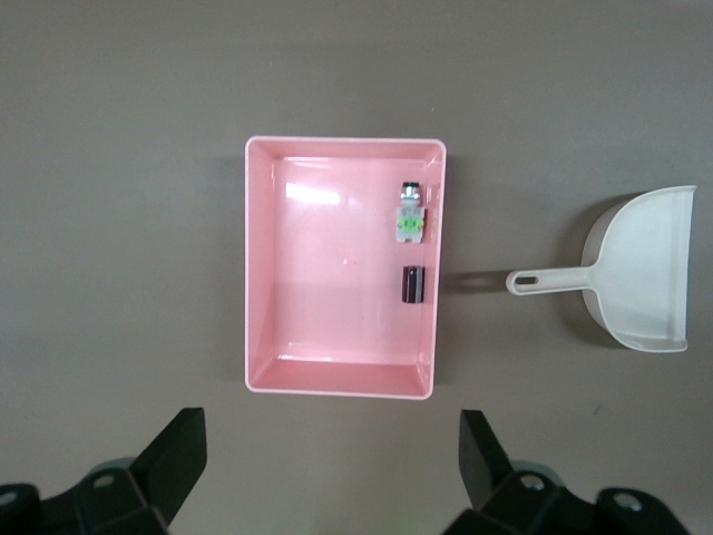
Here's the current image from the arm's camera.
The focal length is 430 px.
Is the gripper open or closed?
The gripper is open.
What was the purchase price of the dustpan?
The photo cannot show that.
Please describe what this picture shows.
The picture shows, from above, a pink tray holding two small items beside a white dustpan on a plain grey surface, with black gripper fingers at the lower edge.
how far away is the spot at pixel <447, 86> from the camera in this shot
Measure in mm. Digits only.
601
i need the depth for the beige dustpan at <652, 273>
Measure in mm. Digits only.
619
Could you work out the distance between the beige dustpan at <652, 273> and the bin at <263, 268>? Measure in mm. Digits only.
556
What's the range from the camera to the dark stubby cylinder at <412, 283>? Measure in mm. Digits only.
618
